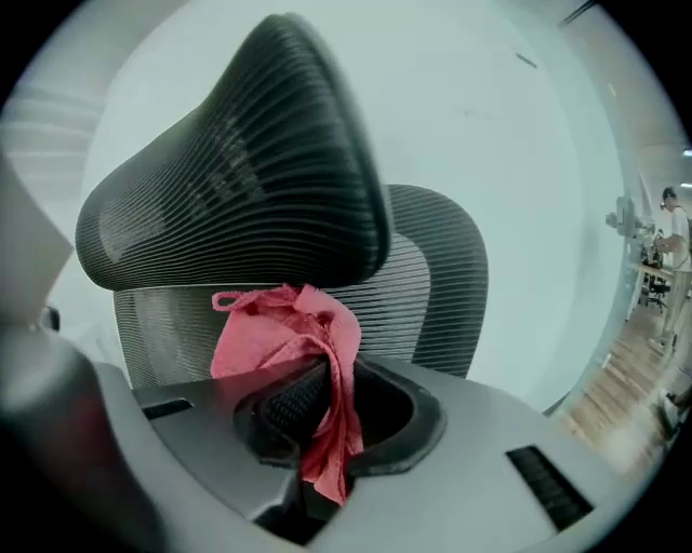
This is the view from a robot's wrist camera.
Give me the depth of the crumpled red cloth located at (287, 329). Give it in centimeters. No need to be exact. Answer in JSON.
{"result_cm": 10}
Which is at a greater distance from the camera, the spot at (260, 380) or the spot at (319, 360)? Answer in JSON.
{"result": "spot at (319, 360)"}
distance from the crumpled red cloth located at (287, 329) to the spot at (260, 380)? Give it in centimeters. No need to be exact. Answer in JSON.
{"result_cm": 4}
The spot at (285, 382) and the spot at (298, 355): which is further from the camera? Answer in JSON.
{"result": "spot at (298, 355)"}
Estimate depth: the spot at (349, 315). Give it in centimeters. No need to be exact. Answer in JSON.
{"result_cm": 10}
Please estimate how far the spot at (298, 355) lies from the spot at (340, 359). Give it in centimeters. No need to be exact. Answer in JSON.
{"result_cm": 3}
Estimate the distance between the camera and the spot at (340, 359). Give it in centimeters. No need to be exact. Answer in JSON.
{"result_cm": 9}
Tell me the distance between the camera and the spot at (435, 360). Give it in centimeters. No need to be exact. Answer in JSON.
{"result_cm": 10}
